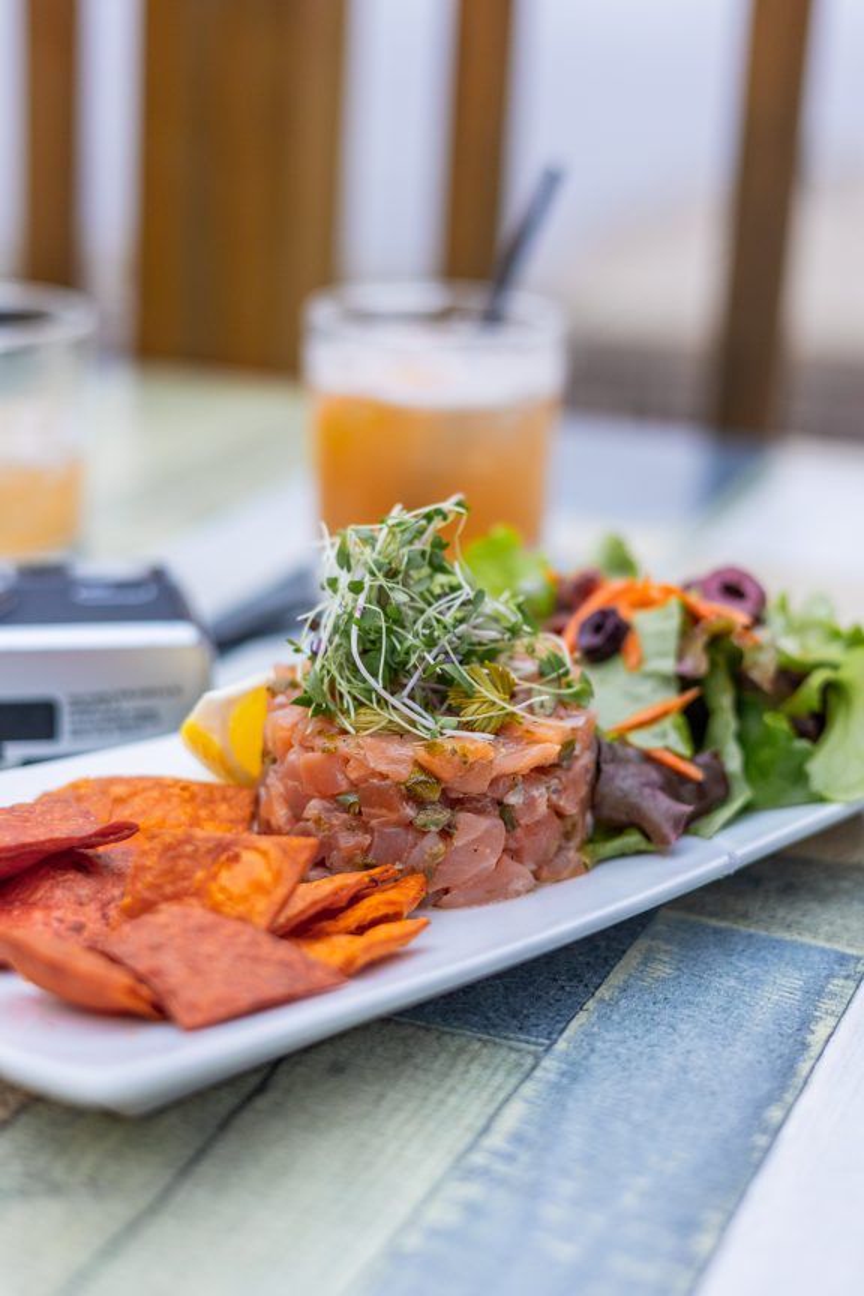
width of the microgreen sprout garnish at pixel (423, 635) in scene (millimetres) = 72
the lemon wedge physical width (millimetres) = 26
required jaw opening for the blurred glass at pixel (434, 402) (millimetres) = 82
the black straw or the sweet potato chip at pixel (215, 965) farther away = black straw
